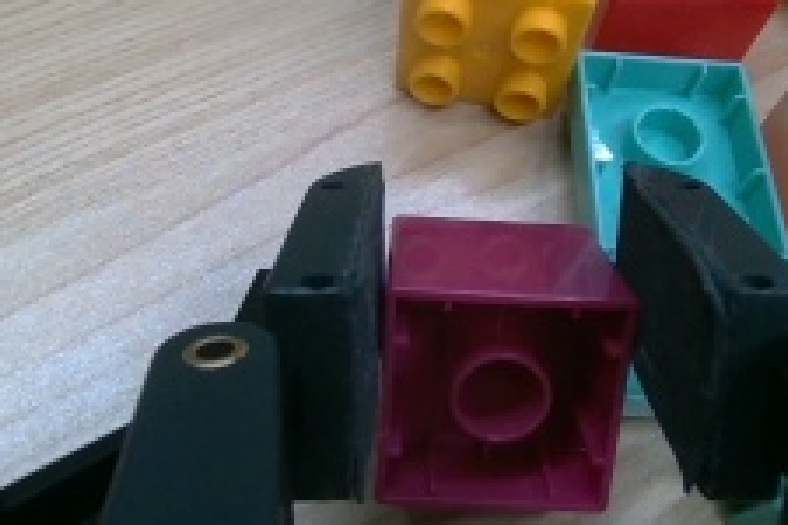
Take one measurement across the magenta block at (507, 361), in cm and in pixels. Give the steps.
Physical size: about 3.2 cm
Edges: (500, 507), (515, 227)
Size in the image = sqrt((515 - 500)^2 + (507 - 227)^2) = 280 px
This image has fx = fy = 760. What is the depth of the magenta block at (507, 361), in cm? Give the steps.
Distance = focal length * physical size / size in the image = 760 * 3.2 / 280 = 8.7 cm
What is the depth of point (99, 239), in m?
0.126
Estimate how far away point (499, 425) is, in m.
0.085
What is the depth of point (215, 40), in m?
0.150
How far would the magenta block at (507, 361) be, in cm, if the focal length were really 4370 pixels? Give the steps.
Distance = focal length * physical size / size in the image = 4370 * 3.2 / 280 = 49.9 cm
